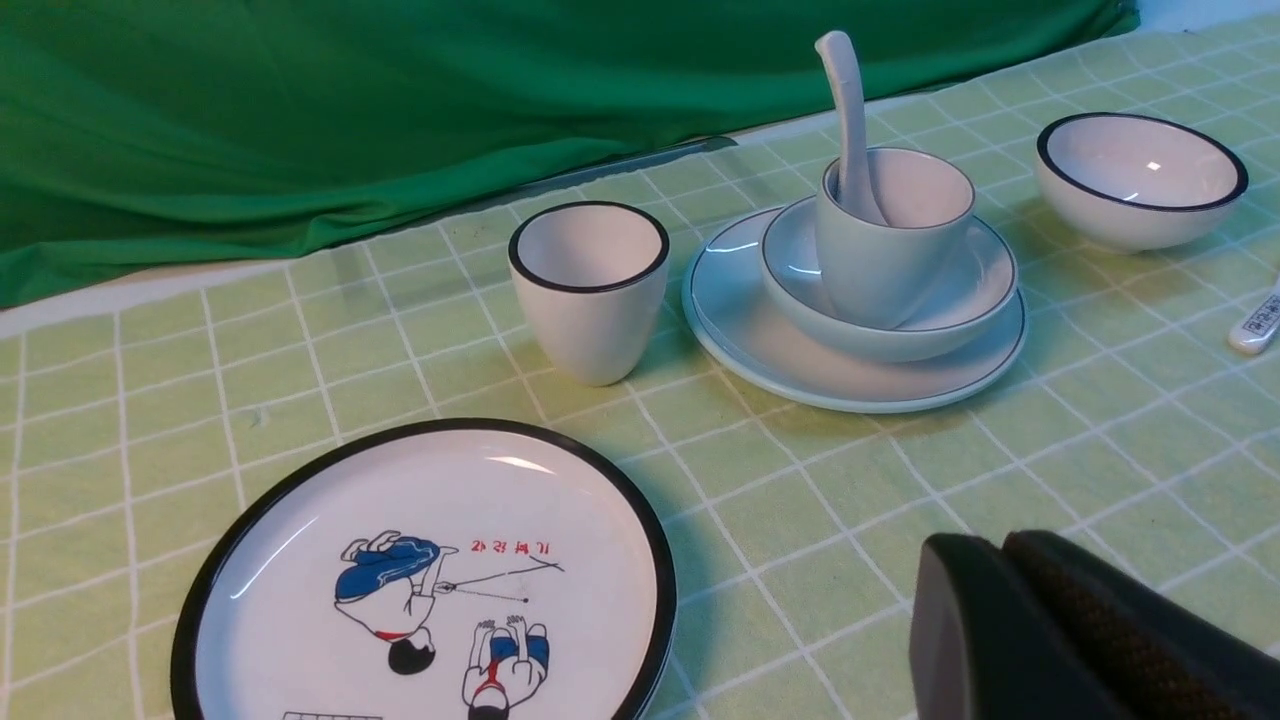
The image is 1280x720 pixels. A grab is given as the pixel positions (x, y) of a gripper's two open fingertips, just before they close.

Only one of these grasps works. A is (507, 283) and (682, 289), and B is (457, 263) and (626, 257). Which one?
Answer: A

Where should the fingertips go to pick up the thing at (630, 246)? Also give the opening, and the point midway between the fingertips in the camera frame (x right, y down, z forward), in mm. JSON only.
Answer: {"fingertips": [[501, 301], [684, 290]], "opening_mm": 90, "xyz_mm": [-25, -37, 444]}

